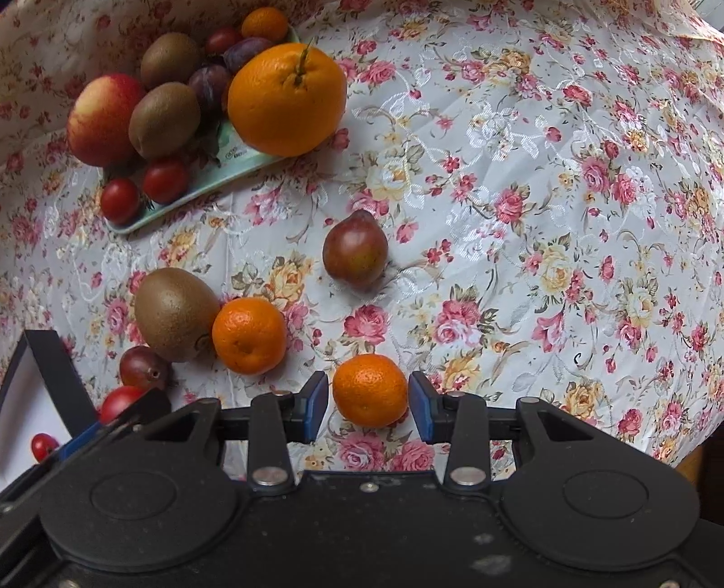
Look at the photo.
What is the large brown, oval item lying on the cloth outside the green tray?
A kiwi fruit

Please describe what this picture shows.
A black gripper with blue-lined fingers is positioned around a mandarin on a floral cloth, with assorted fruit and small tomatoes lying nearby and on a green tray.

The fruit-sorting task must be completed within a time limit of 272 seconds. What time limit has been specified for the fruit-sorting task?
272 seconds

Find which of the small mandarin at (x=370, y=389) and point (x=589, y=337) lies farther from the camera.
point (x=589, y=337)

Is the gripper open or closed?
Open, with its jaws apart on either side of a fruit

